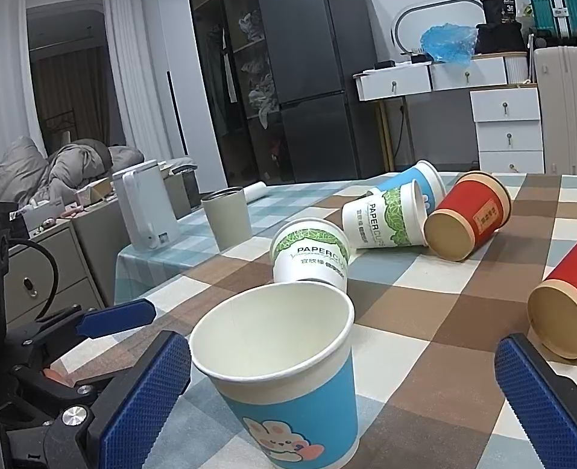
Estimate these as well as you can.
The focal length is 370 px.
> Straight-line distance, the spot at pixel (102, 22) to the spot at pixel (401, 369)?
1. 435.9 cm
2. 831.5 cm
1
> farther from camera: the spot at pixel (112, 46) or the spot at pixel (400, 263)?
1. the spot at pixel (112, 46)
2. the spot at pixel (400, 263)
1
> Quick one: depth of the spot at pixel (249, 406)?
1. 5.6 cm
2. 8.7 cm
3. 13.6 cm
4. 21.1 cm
3
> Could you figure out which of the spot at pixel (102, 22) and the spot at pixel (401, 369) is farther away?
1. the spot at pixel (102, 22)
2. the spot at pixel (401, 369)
1
